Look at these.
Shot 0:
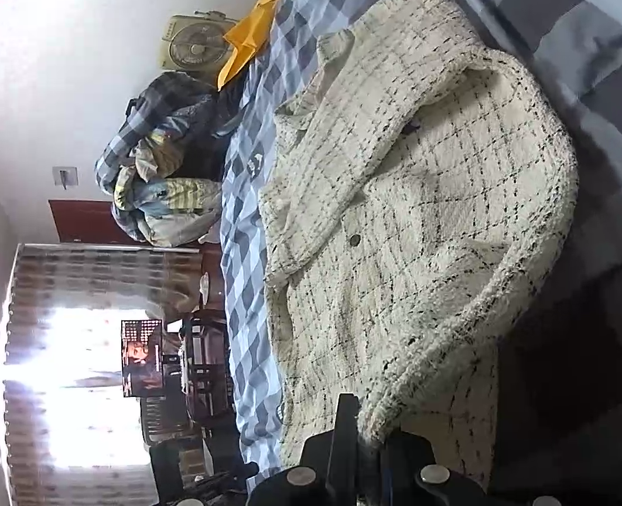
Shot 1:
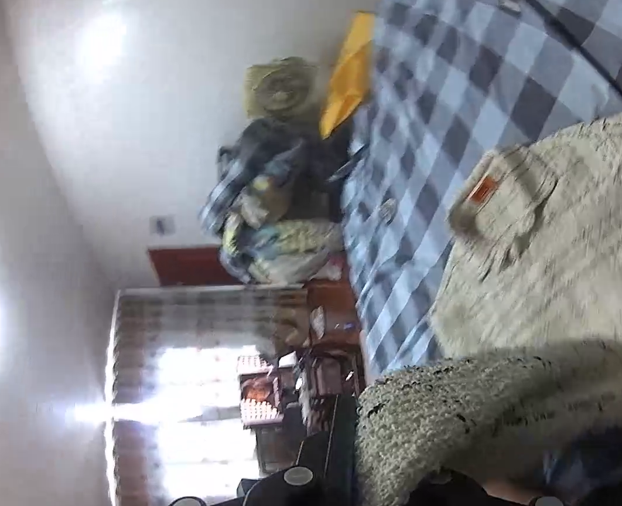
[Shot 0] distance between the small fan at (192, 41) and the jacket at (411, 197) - 1.99 m.
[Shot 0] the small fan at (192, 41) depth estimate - 1.72 m.
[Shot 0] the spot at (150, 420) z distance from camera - 2.66 m.
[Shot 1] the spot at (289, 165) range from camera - 1.96 m.
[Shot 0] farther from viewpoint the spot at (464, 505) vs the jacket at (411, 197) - The jacket at (411, 197).
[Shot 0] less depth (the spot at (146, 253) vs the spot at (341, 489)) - The spot at (341, 489).
